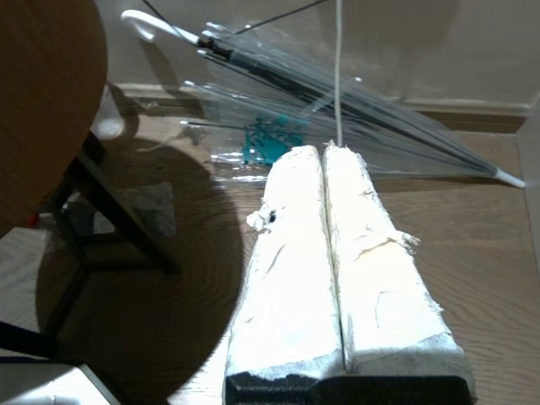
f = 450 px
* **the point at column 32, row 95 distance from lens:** 0.302 metres.
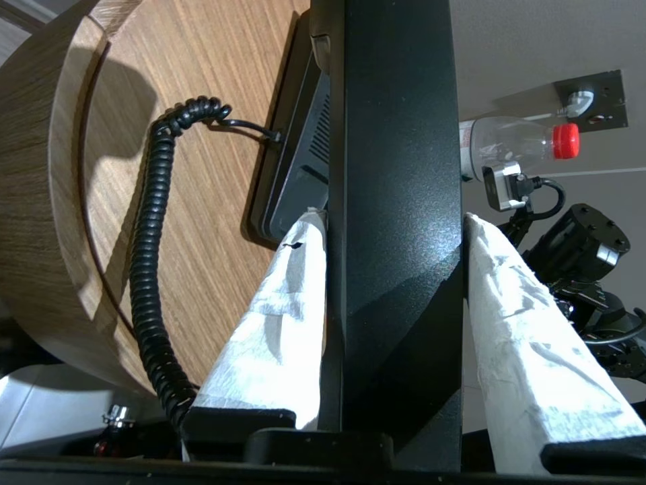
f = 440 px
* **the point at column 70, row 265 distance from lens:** 0.262 metres.
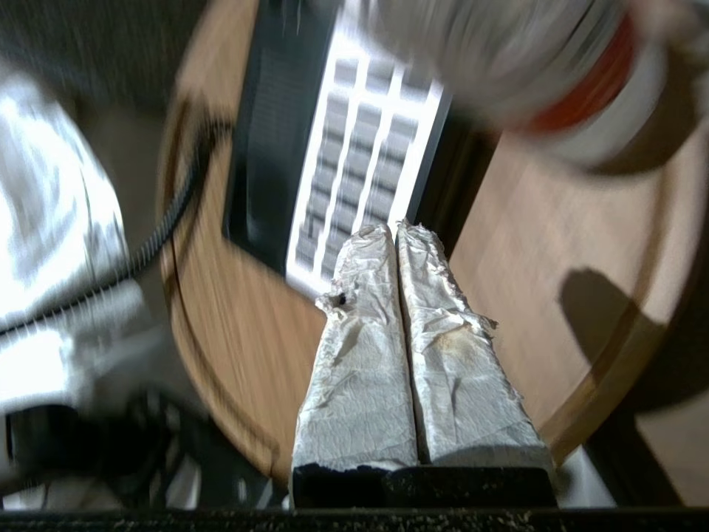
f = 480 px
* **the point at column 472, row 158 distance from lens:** 0.242 metres.
